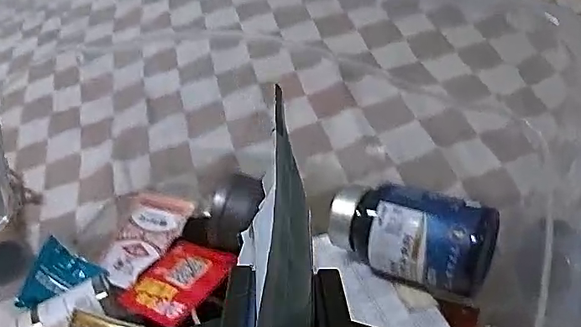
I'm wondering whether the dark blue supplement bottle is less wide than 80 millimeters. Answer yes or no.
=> yes
